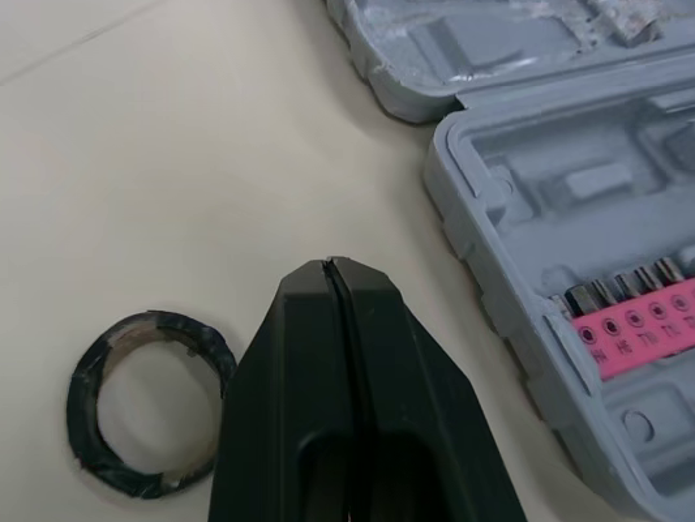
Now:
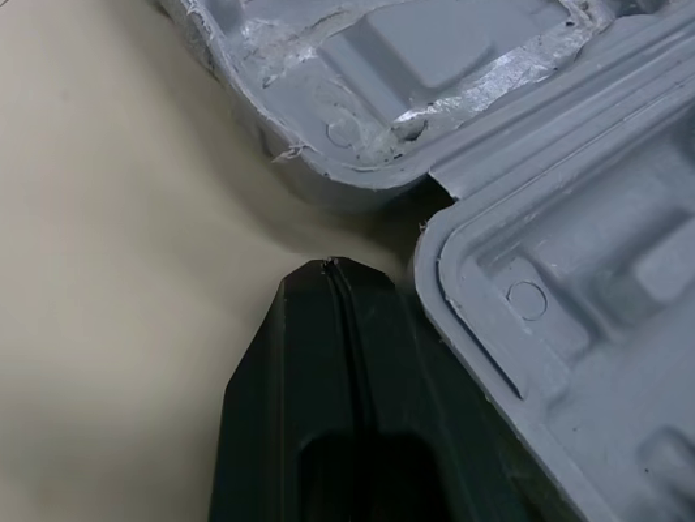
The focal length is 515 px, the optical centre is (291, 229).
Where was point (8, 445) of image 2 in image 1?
[196, 188]
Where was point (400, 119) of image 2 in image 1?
[450, 80]
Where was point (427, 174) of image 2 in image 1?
[454, 95]
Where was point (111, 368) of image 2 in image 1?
[256, 166]
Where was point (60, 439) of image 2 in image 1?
[224, 191]
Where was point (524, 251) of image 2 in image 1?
[506, 161]
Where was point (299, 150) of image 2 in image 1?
[386, 67]
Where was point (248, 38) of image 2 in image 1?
[367, 16]
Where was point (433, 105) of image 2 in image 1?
[472, 76]
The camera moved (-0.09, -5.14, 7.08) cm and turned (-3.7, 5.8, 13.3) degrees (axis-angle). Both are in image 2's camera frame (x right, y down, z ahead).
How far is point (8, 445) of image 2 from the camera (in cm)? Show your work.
Match in image 1: (196, 188)
Lens distortion: small
Without the rotation = (196, 188) rotated by (3.7, -5.8, -13.3) degrees = (129, 183)
Disparity in y = 183 - 445 = -262 px
Pixels from centre = 183 - 229 = -46 px
Depth = (focal length · move down - pixels from centre · move ahead) / disparity = (515 · (-5.14) - (-46) · 7.08) / (-262) = (-2647.1 - (-325.68)) / (-262) = -2321.42 / (-262) = 8.9 cm
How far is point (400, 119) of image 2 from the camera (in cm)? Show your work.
Match in image 1: (450, 80)
Lens distortion: small
Without the rotation = (450, 80) rotated by (3.7, -5.8, -13.3) degrees = (356, 20)
Disparity in y = 20 - 119 = -99 px
Pixels from centre = 20 - 229 = -209 px
Depth = (focal length · move down - pixels from centre · move ahead) / disparity = (515 · (-5.14) - (-209) · 7.08) / (-99) = (-2647.1 - (-1479.72)) / (-99) = -1167.38 / (-99) = 11.8 cm
